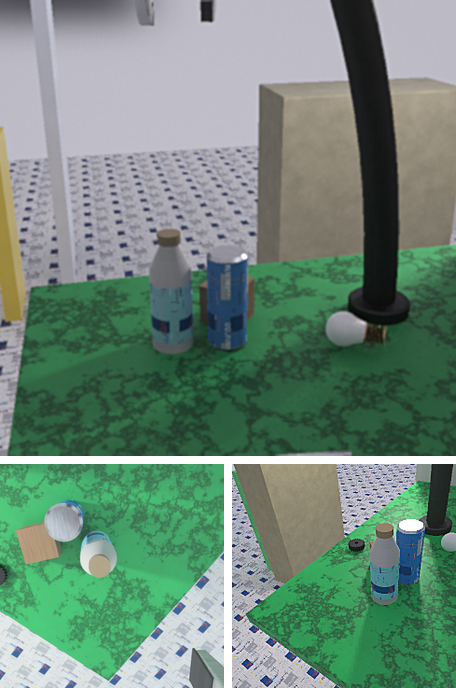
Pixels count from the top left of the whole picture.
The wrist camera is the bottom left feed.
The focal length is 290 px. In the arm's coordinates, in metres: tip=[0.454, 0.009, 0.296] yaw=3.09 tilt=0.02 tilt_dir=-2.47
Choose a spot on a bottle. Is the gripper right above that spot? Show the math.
Bottle: pixel (97, 554)
Spot straight below the gripper: (90, 549)
Error right in the image ≈ 0.010 m
Error up in the image ≈ -0.001 m
Image right, in the arm's axes = (cos(yaw), sin(yaw)) = (cos(3.09), sin(3.09)) = (-0.999, 0.052)
Image up, in the arm's axes = (-sin(yaw), cos(yaw)) = (-0.052, -0.999)
Move = error right × image right + error up × image up = 0.010 × (-0.999, 0.052) + (-0.001) × (-0.052, -0.999) = (-0.010, 0.002) m
Goal = tip + move = (0.454, 0.009) + (-0.010, 0.002) = (0.444, 0.011) m
Distance to move = √((-0.010)² + 0.002²) = 0.010 m
Lined up (within 0.02 m)? 0.010 < 0.02, so yes
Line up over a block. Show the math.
Block: pixel (37, 543)
Spot straight below the gripper: (90, 549)
Error right in the image ≈ -0.087 m
Error up in the image ≈ -0.002 m
Image right, in the arm's axes = (cos(yaw), sin(yaw)) = (cos(3.09), sin(3.09)) = (-0.999, 0.052)
Image up, in the arm's axes = (-sin(yaw), cos(yaw)) = (-0.052, -0.999)
Move = error right × image right + error up × image up = -0.087 × (-0.999, 0.052) + (-0.002) × (-0.052, -0.999) = (0.087, -0.003) m
Goal = tip + move = (0.454, 0.009) + (0.087, -0.003) = (0.541, 0.006) m
Distance to move = √(0.087² + (-0.003)²) = 0.087 m
Lined up before the move (within 0.02 m)? 0.087 ≥ 0.02, so no
